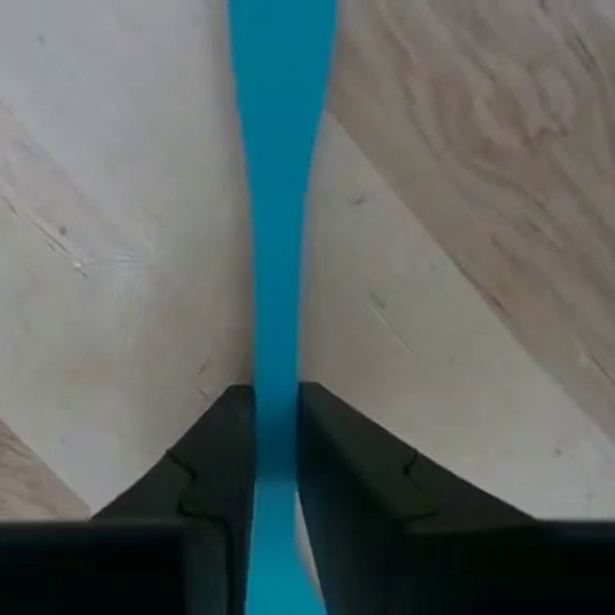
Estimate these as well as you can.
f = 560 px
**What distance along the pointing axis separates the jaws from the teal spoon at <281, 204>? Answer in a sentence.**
Ignoring sideways offset, the teal spoon at <281, 204> is ahead of the fingertips along the gripper's axis by 0.6 centimetres.

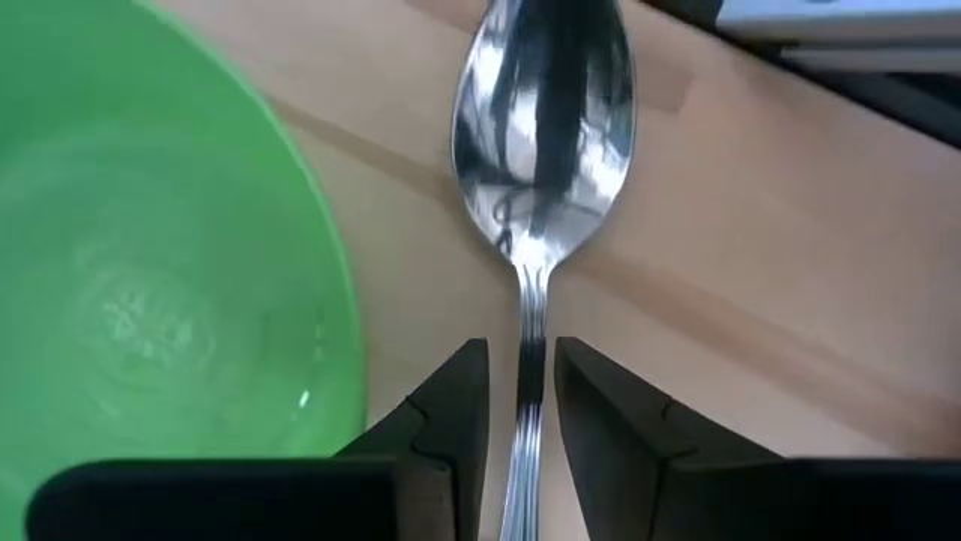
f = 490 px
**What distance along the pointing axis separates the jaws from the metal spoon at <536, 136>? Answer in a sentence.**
Ignoring sideways offset, the metal spoon at <536, 136> is ahead of the fingertips along the gripper's axis by 1.3 centimetres.

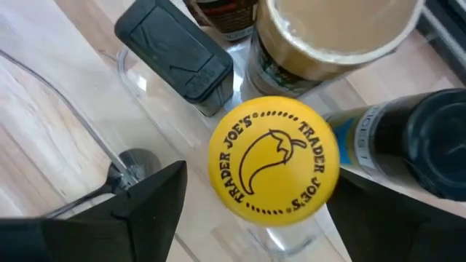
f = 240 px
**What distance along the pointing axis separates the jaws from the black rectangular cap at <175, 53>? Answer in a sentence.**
Ignoring sideways offset, the black rectangular cap at <175, 53> is ahead of the fingertips along the gripper's axis by 2.3 centimetres.

